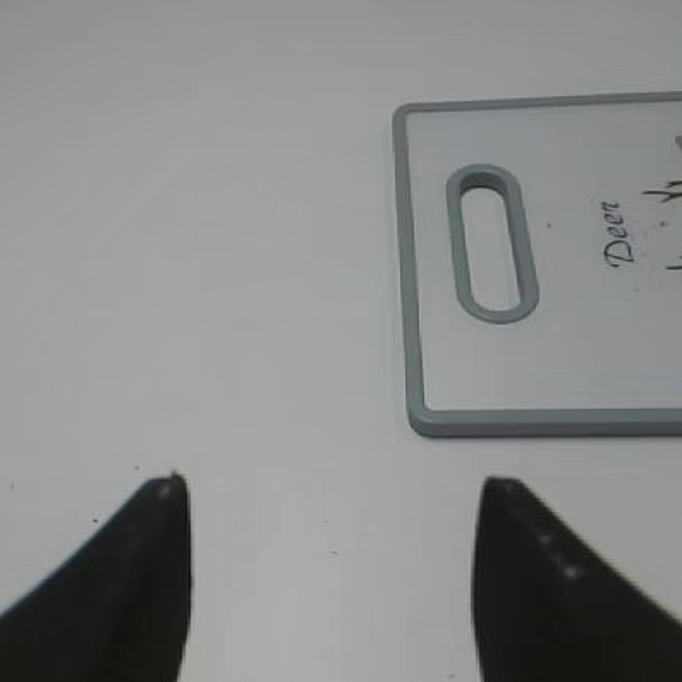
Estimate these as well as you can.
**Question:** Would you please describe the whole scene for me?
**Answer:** A white board with a grey rim and a rounded slot lies flat on a pale surface, running out of view on the right. It carries the word "Deer" and part of a dark drawing. Two dark gripper fingers reach in from the bottom of the view, and a few tiny specks dot the surface.

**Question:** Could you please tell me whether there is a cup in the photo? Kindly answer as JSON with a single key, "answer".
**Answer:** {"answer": "no"}

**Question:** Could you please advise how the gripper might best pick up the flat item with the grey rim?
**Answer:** Slip one finger into the rounded slot and close the other over the nearby outer edge before lifting gently.

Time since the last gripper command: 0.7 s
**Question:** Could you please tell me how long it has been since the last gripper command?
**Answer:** It has been 0.7 s since the last gripper command.

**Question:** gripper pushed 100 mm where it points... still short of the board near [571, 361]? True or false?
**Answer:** true

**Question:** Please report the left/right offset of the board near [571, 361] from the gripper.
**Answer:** right 114 mm

